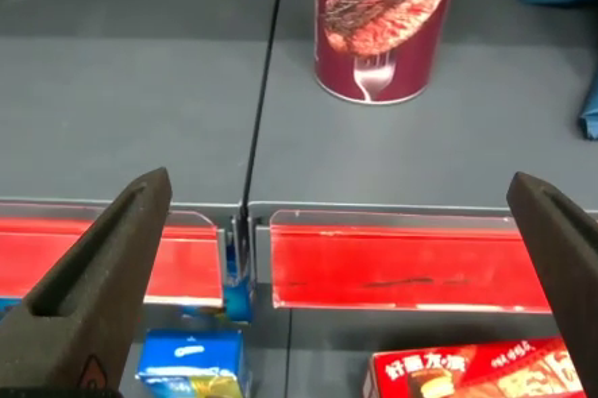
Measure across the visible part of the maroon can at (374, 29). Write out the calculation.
Actual size ≈ 6.6 cm
Edge pixels: (316, 29), (440, 29)
Size in pixels = 440 − 316 = 124 px
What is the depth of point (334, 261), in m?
0.203
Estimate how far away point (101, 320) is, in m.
0.082
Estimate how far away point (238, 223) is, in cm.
20.9
